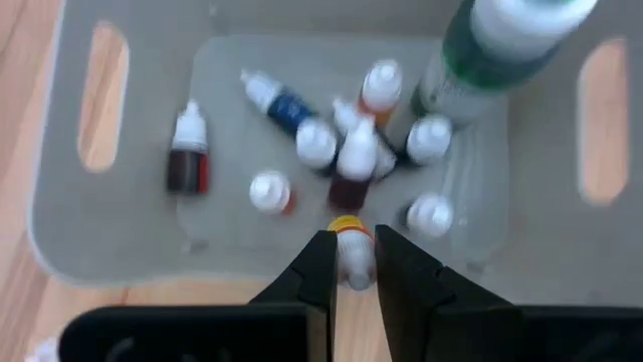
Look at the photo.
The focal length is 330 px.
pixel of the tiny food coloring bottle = (351, 249)
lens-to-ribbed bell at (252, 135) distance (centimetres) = not visible
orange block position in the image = orange block not visible
